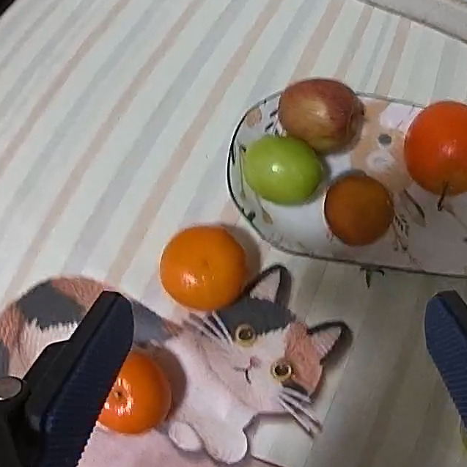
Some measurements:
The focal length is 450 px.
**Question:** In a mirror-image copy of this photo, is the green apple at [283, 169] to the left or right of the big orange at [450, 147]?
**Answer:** Right.

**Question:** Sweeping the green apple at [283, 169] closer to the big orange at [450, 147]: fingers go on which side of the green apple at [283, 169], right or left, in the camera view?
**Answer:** Left.

